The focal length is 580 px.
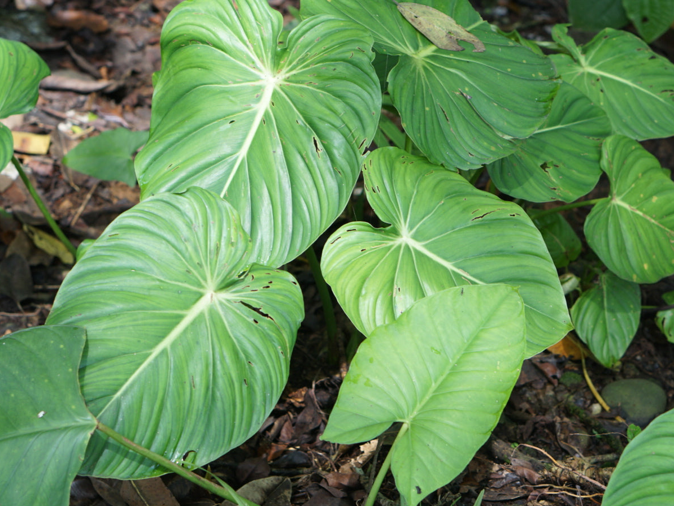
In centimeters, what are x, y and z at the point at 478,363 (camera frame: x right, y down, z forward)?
(28, 22, 114)

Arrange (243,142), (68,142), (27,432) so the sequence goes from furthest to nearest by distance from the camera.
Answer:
(68,142) → (243,142) → (27,432)

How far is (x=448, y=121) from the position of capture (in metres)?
1.47

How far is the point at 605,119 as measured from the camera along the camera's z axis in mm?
1678

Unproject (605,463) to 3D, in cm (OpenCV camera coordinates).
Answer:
(72, 57, 153)

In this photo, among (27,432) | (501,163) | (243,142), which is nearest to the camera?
(27,432)

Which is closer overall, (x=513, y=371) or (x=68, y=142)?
(x=513, y=371)

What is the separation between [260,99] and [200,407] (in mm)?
731

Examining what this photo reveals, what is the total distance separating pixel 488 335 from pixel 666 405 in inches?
38.9

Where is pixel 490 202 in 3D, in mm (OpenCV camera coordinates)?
(381, -124, 1413)

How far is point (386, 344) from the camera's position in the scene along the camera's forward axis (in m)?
1.17

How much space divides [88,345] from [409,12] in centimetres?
114

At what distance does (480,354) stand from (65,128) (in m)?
2.28

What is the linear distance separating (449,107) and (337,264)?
52 cm

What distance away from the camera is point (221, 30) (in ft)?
4.82

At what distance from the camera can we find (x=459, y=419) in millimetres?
1119

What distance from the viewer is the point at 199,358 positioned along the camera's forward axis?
1205 mm

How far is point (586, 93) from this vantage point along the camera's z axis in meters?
1.87

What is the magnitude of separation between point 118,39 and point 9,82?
158 centimetres

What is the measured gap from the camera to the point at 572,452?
1.57 metres

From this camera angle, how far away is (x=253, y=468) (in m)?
1.61

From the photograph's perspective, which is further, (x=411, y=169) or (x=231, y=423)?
(x=411, y=169)

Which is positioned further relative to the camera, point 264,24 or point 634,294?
point 634,294
